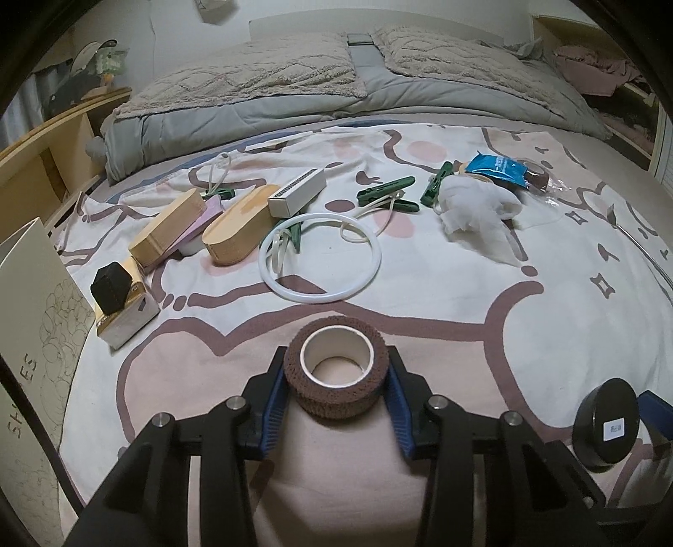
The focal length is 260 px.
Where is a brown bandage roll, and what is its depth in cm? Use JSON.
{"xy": [349, 338], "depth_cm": 11.0}
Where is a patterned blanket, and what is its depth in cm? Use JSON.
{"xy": [526, 337], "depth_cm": 11.2}
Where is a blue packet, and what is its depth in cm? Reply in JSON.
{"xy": [501, 168], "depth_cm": 20.0}
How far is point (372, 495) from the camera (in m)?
0.08
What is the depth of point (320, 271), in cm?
16.6
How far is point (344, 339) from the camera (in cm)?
11.1
